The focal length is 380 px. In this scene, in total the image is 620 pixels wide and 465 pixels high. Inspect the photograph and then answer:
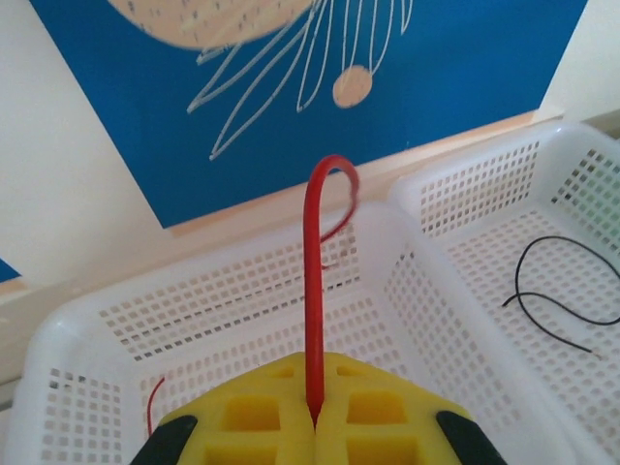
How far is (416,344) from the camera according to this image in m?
0.365

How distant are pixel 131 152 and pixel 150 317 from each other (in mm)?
161

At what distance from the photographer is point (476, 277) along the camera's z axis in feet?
1.397

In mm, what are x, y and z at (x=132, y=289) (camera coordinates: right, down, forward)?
(-159, 51, 338)

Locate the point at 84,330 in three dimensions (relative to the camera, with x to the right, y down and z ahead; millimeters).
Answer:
(-200, 88, 335)

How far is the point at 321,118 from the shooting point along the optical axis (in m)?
0.323

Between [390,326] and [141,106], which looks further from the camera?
[390,326]

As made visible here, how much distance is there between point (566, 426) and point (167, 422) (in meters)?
0.278

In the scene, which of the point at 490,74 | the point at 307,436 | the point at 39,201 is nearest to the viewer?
the point at 307,436

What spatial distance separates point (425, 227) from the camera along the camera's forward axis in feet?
1.434

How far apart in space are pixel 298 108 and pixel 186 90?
8.9 cm

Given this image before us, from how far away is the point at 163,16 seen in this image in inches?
8.92

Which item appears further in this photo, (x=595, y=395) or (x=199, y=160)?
(x=595, y=395)

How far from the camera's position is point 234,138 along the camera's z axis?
306 mm

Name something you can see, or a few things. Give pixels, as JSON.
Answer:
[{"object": "thin red cable", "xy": [313, 292]}]

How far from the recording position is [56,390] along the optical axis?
0.299m

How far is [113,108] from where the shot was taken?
254 mm

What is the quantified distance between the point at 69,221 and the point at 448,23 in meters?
0.342
